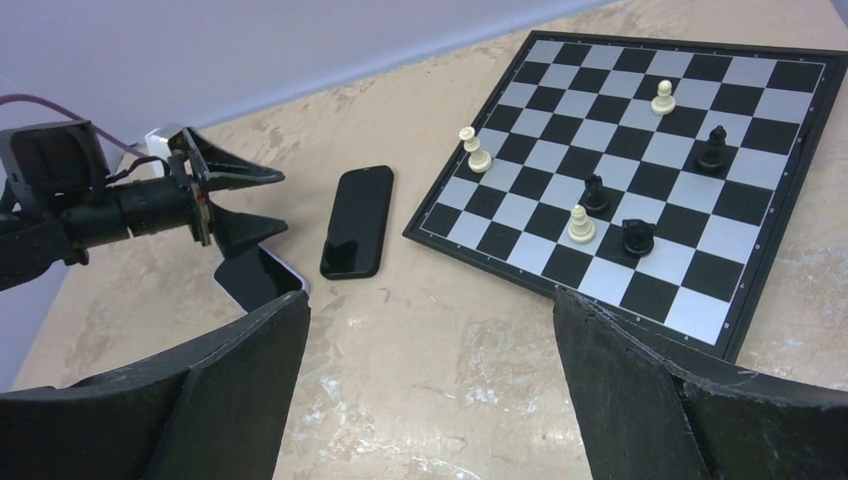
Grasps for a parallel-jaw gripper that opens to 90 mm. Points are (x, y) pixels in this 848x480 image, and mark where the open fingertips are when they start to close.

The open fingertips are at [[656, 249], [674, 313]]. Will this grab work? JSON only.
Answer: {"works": false, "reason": "misses"}

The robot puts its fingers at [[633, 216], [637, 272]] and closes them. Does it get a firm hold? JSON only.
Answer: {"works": true}

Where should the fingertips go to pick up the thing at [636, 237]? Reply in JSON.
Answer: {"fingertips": [[620, 217], [654, 267]]}

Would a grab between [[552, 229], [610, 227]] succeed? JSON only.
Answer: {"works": true}

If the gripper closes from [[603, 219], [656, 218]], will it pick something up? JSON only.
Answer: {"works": false, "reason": "misses"}

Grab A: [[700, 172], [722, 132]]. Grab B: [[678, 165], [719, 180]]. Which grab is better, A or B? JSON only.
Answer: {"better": "A", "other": "misses"}

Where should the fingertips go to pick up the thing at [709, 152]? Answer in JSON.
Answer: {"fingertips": [[698, 149], [730, 158]]}

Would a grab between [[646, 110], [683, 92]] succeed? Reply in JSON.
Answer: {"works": true}

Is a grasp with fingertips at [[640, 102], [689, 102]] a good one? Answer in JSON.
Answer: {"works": true}

